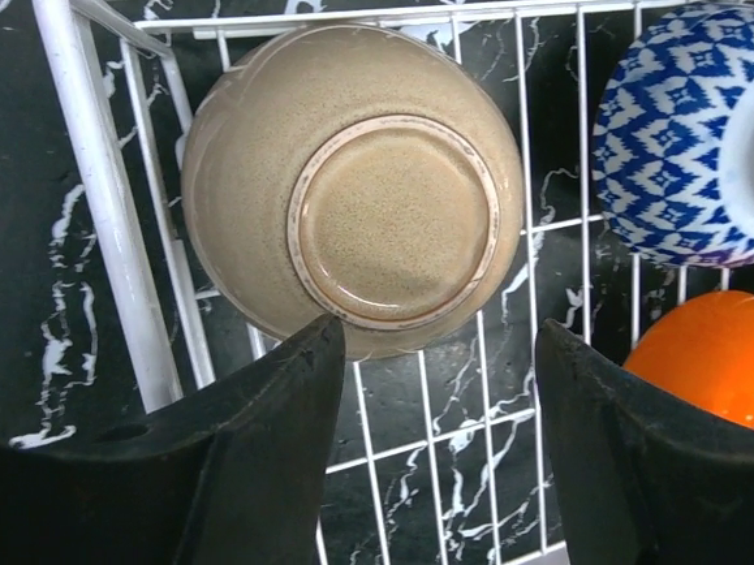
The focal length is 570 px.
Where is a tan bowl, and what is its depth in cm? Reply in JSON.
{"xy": [353, 199], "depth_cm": 14.4}
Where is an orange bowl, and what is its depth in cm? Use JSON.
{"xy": [722, 353], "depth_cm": 24.4}
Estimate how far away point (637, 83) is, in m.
0.214
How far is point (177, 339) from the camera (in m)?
0.238
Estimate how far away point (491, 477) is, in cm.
31.4
